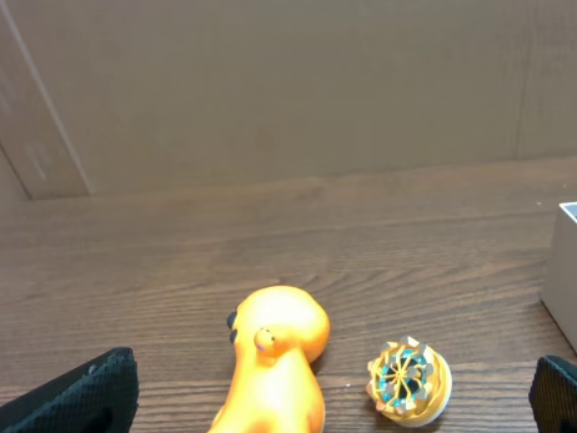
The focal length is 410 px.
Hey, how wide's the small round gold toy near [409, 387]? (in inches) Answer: around 2.0 in
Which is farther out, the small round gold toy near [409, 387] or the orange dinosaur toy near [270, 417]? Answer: the small round gold toy
